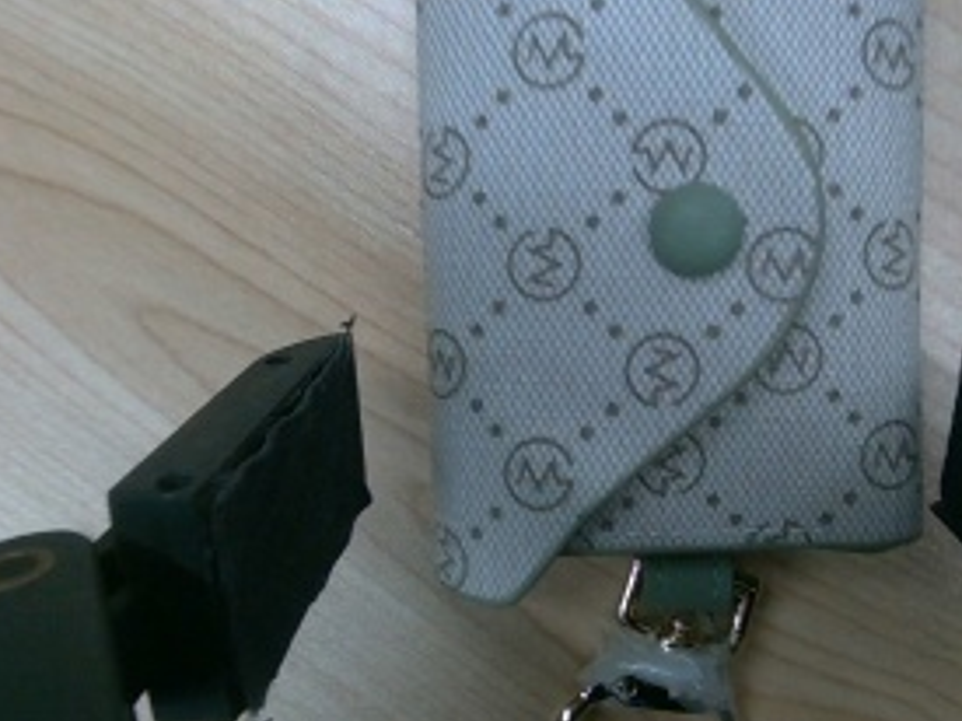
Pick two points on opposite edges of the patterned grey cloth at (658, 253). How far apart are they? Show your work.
Actual span ≈ 5.9 cm
Opposite edges: (428, 253), (914, 253)
Apparent span = 914 - 428 = 486 px
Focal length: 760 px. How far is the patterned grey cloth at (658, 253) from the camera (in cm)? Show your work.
Depth = focal length × actual span / apparent span = 760 × 5.9 / 486 = 9.2 cm
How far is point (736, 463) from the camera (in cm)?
9.3
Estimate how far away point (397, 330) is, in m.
0.115
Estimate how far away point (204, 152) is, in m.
0.114
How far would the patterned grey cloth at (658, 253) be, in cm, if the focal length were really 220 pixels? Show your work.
Depth = focal length × actual span / apparent span = 220 × 5.9 / 486 = 2.7 cm
